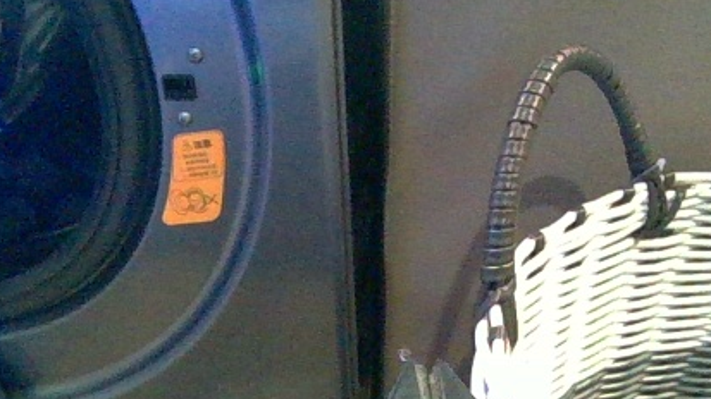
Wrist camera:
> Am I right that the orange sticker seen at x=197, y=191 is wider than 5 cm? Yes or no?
no
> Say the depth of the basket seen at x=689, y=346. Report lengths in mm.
about 433 mm
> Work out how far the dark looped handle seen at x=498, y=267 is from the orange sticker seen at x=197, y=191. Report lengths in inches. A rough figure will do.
about 9 in
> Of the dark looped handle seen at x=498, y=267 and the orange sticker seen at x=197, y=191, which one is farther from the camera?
the orange sticker
